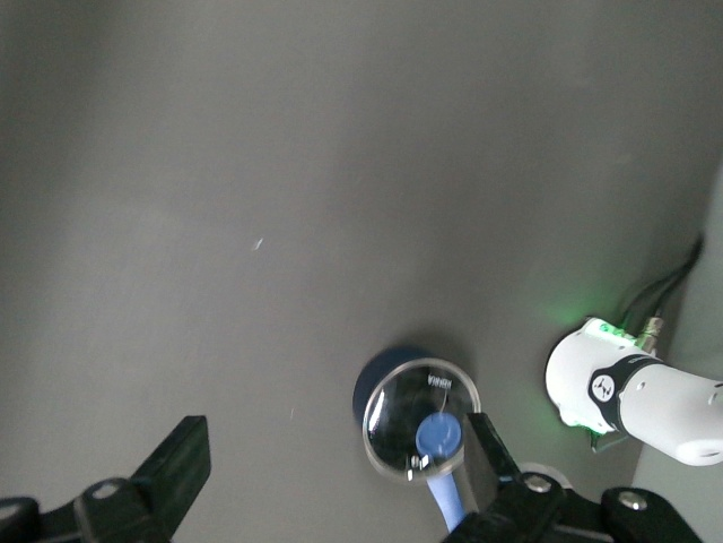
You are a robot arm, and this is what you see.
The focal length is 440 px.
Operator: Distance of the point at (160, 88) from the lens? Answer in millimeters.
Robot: 538 millimeters.
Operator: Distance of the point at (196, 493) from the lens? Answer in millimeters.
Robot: 138 millimeters.
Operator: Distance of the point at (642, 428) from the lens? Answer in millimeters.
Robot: 563 millimeters.
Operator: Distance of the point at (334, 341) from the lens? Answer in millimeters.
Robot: 630 millimeters.
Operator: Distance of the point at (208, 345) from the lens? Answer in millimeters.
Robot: 585 millimeters.
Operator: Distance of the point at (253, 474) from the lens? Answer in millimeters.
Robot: 619 millimeters.
